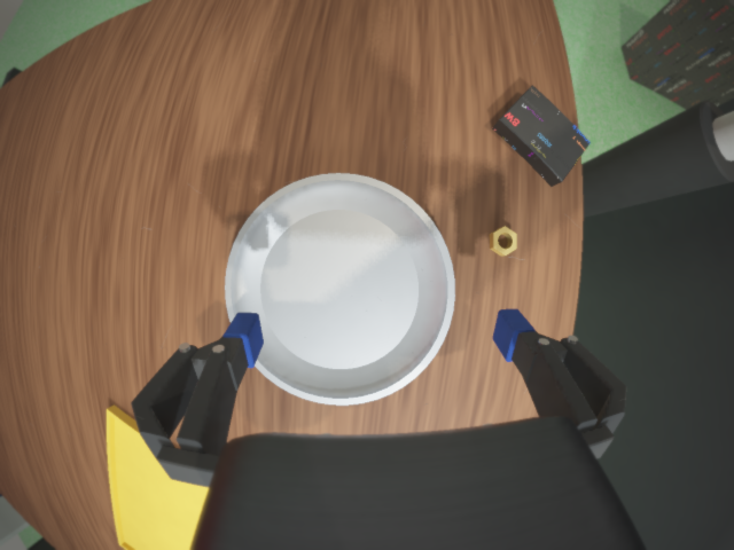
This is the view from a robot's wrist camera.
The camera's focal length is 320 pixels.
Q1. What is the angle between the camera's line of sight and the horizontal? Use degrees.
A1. 87°

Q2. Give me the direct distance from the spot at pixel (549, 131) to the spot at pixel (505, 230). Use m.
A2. 0.077 metres

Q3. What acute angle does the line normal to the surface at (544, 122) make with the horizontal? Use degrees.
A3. 90°

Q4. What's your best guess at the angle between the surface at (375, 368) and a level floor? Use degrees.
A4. 22°

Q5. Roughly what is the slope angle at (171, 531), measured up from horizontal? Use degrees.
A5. 0°

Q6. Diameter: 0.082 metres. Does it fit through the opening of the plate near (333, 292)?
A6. yes

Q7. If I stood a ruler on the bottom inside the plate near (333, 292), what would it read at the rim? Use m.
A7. 0.012 metres

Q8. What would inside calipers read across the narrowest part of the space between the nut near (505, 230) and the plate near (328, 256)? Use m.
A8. 0.031 metres

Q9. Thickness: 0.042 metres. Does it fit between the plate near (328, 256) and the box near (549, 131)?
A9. yes

